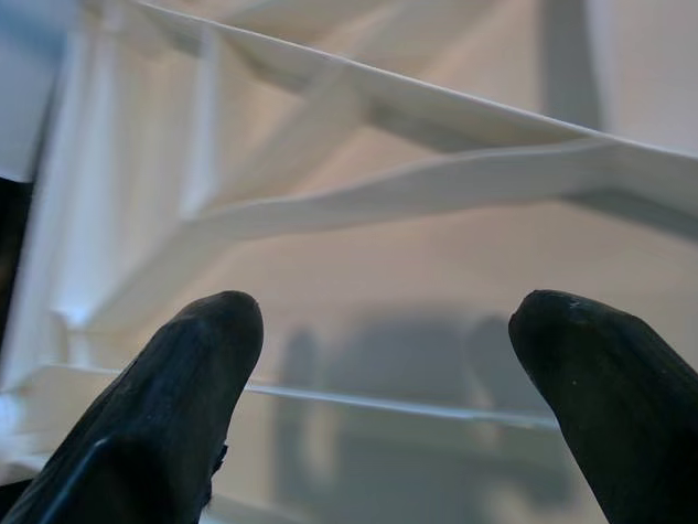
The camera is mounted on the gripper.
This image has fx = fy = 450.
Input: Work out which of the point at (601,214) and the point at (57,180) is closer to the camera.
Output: point at (601,214)
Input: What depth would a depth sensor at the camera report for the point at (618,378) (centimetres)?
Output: 6.8
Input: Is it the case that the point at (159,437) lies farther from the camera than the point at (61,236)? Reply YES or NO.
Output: NO
